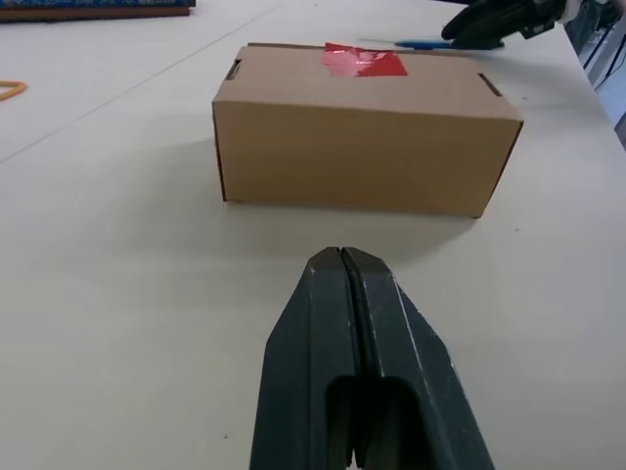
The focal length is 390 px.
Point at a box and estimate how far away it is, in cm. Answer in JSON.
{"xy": [288, 119], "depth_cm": 19.1}
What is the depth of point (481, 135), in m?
0.192
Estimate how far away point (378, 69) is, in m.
0.232
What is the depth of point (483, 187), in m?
0.210
